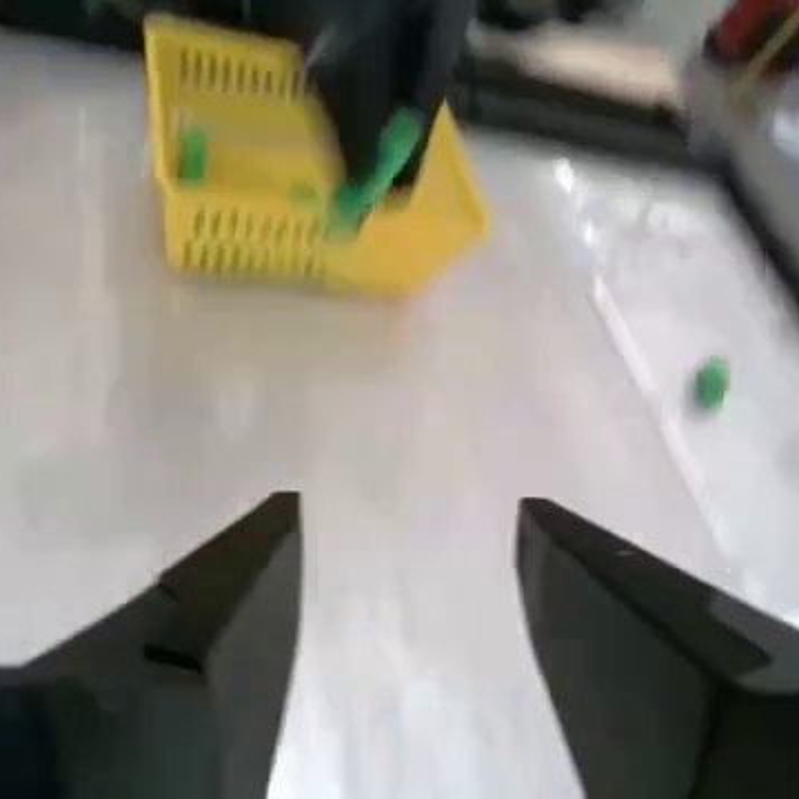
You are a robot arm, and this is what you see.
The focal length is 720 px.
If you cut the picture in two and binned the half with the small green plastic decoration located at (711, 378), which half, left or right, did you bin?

Right.

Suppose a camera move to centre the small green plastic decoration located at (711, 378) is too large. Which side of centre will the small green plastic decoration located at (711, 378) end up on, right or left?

Left.

